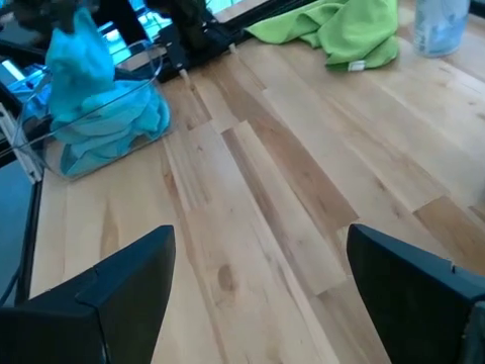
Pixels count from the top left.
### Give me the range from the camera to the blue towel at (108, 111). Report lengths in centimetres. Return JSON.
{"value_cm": 48.1}

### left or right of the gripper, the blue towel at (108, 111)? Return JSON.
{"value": "left"}

